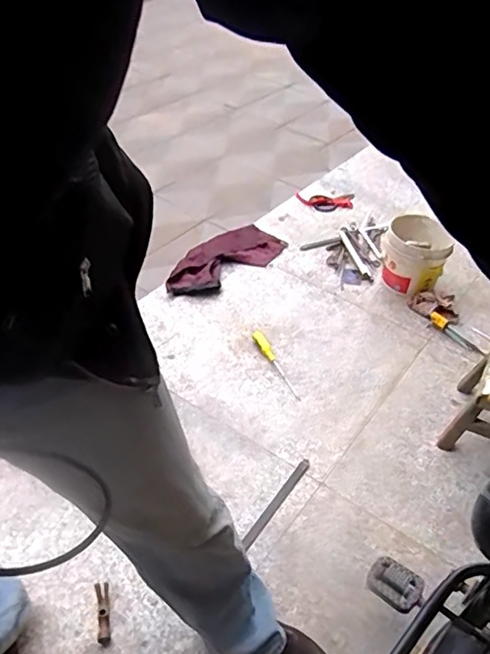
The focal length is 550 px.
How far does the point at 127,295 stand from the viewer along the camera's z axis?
539 millimetres

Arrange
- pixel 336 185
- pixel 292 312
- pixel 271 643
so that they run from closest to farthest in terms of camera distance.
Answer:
pixel 271 643
pixel 292 312
pixel 336 185

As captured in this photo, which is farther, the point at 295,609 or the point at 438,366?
the point at 438,366

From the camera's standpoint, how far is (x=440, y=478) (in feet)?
4.050

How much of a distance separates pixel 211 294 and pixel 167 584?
1.008m

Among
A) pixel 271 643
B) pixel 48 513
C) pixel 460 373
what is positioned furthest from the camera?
pixel 460 373

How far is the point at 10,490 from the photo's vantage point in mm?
1181

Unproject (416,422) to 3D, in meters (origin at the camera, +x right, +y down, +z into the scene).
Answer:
(0.433, 0.242, 1.356)

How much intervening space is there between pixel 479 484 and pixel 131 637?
2.639 ft

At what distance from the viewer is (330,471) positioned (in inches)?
48.83

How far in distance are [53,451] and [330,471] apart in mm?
788

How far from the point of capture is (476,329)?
5.184 ft

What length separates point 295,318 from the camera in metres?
1.636

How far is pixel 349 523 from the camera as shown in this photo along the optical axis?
45.17 inches

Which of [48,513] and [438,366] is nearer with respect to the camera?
[48,513]

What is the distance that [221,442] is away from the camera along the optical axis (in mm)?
1287

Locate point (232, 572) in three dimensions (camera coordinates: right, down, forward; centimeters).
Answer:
(-1.8, 36.1, 79.3)

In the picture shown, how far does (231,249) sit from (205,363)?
0.493m

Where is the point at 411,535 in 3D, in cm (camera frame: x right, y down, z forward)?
(35.3, 44.2, 112.3)

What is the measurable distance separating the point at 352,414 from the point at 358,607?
476 millimetres

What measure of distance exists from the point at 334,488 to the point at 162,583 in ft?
1.775

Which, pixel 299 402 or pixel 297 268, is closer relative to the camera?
pixel 299 402

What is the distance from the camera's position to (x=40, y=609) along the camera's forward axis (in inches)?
39.50
